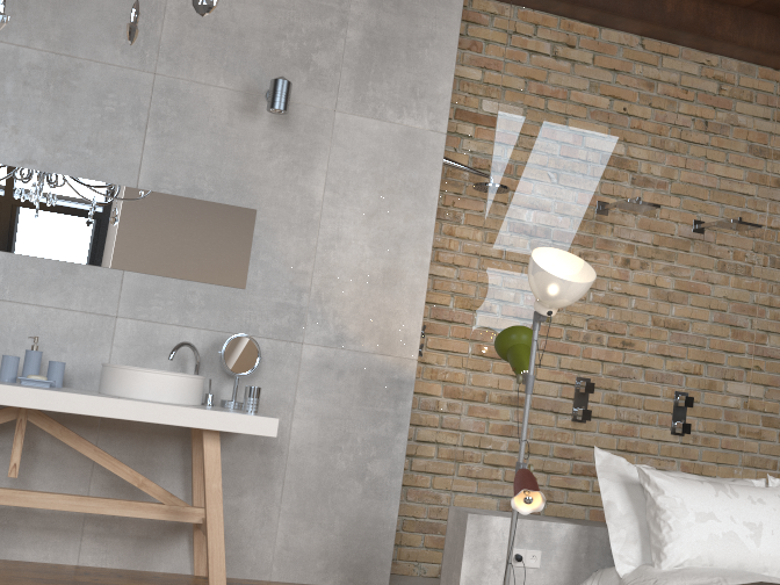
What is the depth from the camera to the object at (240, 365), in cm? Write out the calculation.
Opposite edges: (233, 335), (236, 409)
Actual size parallel to the image plane ≈ 33.5 cm
Size in pixels = sqrt((236 - 233)^2 + (409 - 335)^2) = 74 px
Focal length ≈ 1030 px
Depth = focal length * actual size / size in pixels = 1030 * 33.5 / 74 = 466.3 cm
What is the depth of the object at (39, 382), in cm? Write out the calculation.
Opposite edges: (18, 380), (55, 384)
Actual size parallel to the image plane ≈ 15.3 cm
Size in pixels = sqrt((55 - 18)^2 + (384 - 380)^2) = 37 px
Depth = focal length * actual size / size in pixels = 1030 * 15.3 / 37 = 425.9 cm
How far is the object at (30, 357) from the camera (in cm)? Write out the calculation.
Opposite edges: (35, 336), (28, 377)
Actual size parallel to the image plane ≈ 17.9 cm
Size in pixels = sqrt((35 - 28)^2 + (377 - 336)^2) = 42 px
Depth = focal length * actual size / size in pixels = 1030 * 17.9 / 42 = 439.0 cm
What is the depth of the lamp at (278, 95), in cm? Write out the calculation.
Opposite edges: (280, 77), (275, 113)
Actual size parallel to the image plane ≈ 17.0 cm
Size in pixels = sqrt((280 - 275)^2 + (113 - 77)^2) = 36 px
Depth = focal length * actual size / size in pixels = 1030 * 17.0 / 36 = 486.4 cm
